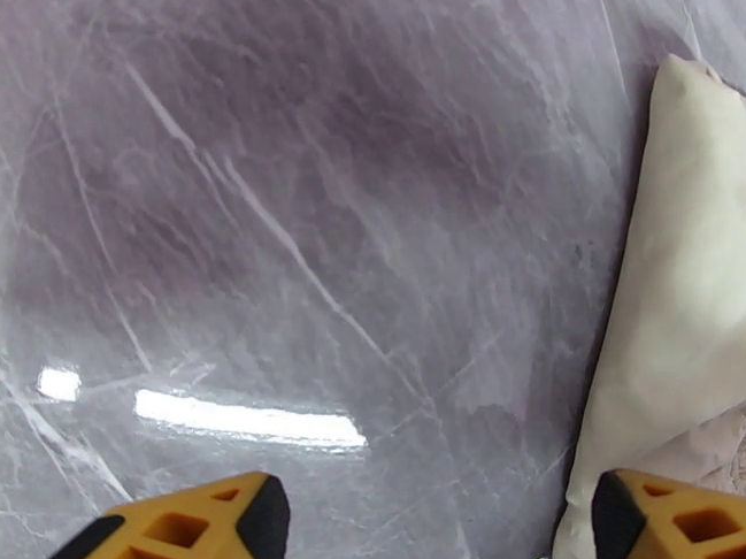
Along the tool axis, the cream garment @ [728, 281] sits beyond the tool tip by 0.09 m.
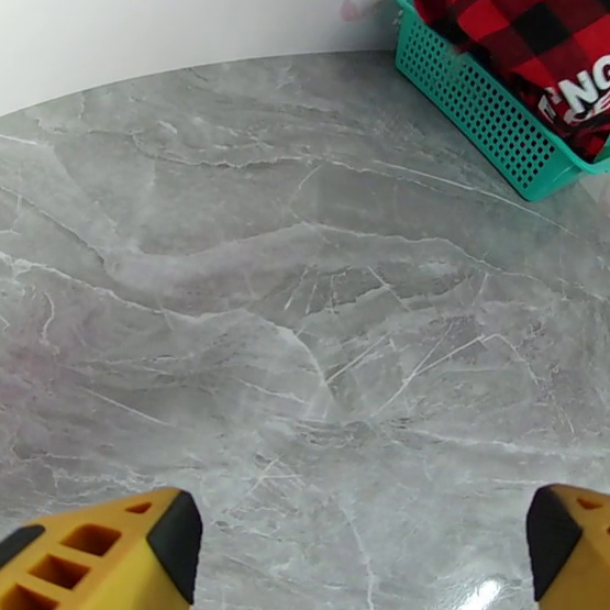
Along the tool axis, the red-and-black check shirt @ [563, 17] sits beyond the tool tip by 0.36 m.
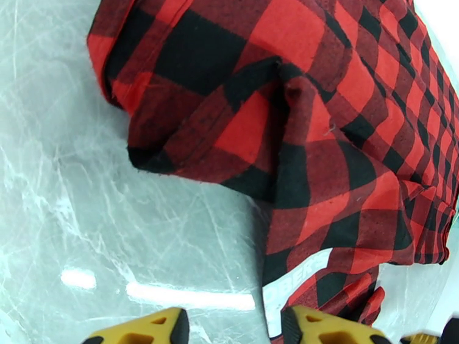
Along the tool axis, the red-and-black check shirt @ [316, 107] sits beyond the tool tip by 0.08 m.
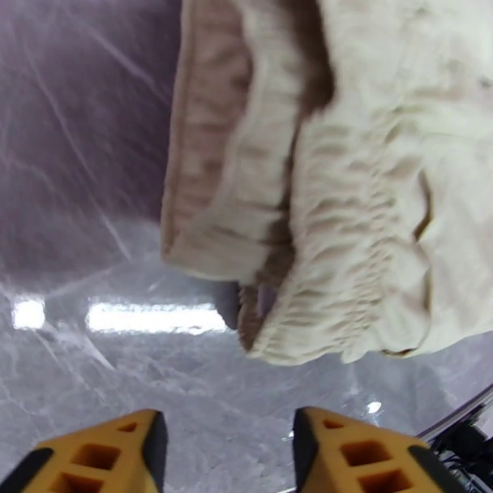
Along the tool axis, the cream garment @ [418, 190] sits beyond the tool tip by 0.06 m.
